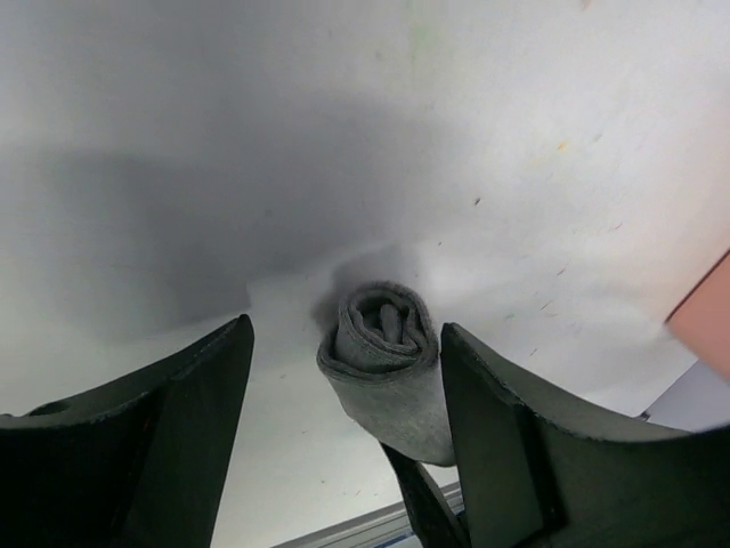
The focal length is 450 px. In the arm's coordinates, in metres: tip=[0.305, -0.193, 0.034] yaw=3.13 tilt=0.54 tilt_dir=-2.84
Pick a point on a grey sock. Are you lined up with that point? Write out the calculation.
Grey sock: at (379, 359)
Where the gripper would land: (311, 281)
Error right in the picture ≈ 0.009 m
Error up in the picture ≈ -0.012 m
Picture right, in the arm's axes = (cos(yaw), sin(yaw)) = (cos(3.13), sin(3.13)) = (-1.000, 0.012)
Picture up, in the arm's axes = (-sin(yaw), cos(yaw)) = (-0.012, -1.000)
Move = error right × picture right + error up × picture up = 0.009 × (-1.000, 0.012) + (-0.012) × (-0.012, -1.000) = (-0.009, 0.012) m
New position = tip + move = (0.305, -0.193) + (-0.009, 0.012) = (0.296, -0.181) m
Distance to move = √((-0.009)² + 0.012²) = 0.015 m
Lined up (within 0.02 m)? 0.015 < 0.02, so yes
